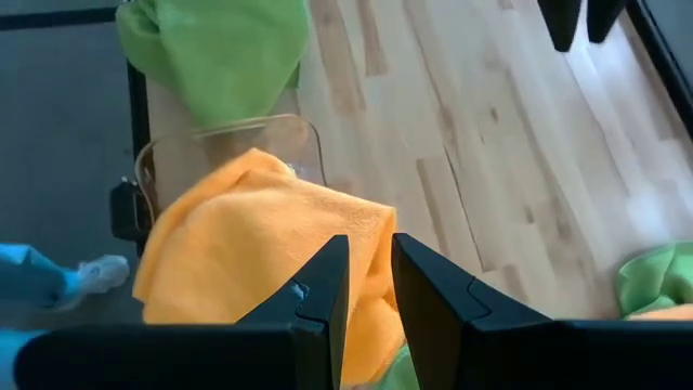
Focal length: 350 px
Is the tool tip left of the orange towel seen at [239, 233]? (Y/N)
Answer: N
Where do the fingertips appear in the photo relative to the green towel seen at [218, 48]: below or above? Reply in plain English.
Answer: In the photo, the fingertips are below the green towel seen at [218, 48].
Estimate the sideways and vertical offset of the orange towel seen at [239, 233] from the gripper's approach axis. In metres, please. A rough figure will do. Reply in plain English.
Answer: To center the orange towel seen at [239, 233] on the tool axis, the gripper moves 0.10 meters to the left and 0.08 meters down.
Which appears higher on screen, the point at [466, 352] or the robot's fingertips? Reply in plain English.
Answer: In the image, the robot's fingertips appear higher than the point at [466, 352].
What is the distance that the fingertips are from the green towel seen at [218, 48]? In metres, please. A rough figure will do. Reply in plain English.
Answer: The green towel seen at [218, 48] sits 0.32 meters from the gripper's fingertips.
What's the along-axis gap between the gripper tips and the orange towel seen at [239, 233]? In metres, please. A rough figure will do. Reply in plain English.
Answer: The gripper's remaining advance to be level with the orange towel seen at [239, 233] is 0.16 meters.
